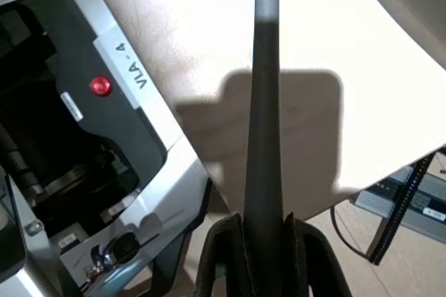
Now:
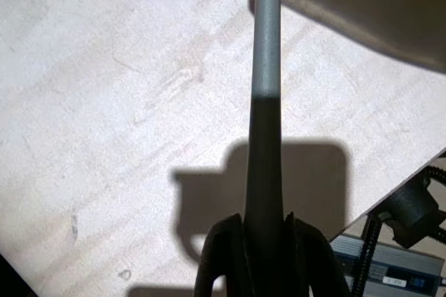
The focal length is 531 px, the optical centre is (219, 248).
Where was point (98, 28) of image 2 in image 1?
out of view
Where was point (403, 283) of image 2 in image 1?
[442, 217]
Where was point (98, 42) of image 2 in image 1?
out of view
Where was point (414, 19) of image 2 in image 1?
out of view
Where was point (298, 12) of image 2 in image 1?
out of view
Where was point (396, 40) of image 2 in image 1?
out of view
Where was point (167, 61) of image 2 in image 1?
out of view
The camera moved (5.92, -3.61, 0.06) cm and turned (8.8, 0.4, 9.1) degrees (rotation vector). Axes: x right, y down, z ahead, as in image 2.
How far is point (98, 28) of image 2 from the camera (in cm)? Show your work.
In image 1: out of view, so can't triangulate
Estimated depth ≈ 20.2 cm
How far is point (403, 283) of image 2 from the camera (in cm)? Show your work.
In image 1: (442, 217)
Lens distortion: small
Corrected for the turn = (442, 217) rotated by (-8.8, -0.4, -9.1) degrees = (436, 264)
Parallax in x = 436 - 403 = 33 px
Pixels from centre = 436 - 219 = 217 px
Depth = (focal length · move right - pixels from centre · move ahead) / parallax = (531 · 5.92 - 217 · 0.06) / 33 = (3143.52 - 13.02) / 33 = 3130.5 / 33 = 94.9 cm
